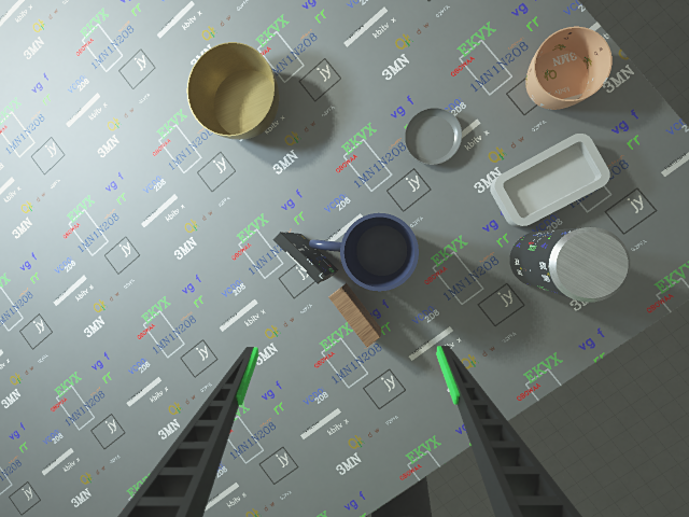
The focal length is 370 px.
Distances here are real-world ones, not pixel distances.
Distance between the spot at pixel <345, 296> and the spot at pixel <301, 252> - 8.0cm
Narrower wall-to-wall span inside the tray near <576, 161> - 4.8cm
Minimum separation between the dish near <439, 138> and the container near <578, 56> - 8.3cm
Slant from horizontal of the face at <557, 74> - 0 deg
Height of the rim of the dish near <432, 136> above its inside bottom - 0.9cm
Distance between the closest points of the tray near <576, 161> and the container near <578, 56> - 3.2cm
